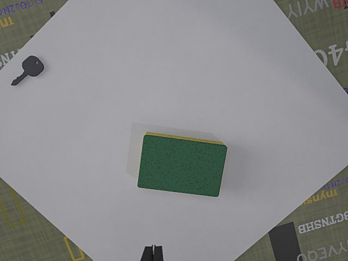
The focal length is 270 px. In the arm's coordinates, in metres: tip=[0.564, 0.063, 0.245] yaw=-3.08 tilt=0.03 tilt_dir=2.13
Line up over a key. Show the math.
Key: at (29, 69)
Spot straight below the gripper: (159, 159)
Gap right in the picture ≈ -0.156 m
Gap up in the picture ≈ 0.114 m
Picture right, in the arm's axes = (cos(yaw), sin(yaw)) = (cos(-3.08), sin(-3.08)) = (-0.998, -0.062)
Picture up, in the arm's axes = (-sin(yaw), cos(yaw)) = (0.062, -0.998)
Move = gap right × picture right + gap up × picture up = -0.156 × (-0.998, -0.062) + 0.114 × (0.062, -0.998) = (0.163, -0.104) m
Target = tip + move = (0.564, 0.063) + (0.163, -0.104) = (0.727, -0.041) m
Distance to move = √(0.163² + (-0.104)²) = 0.193 m
Lined up before the move (within 0.02 m)? 0.193 ≥ 0.02, so no
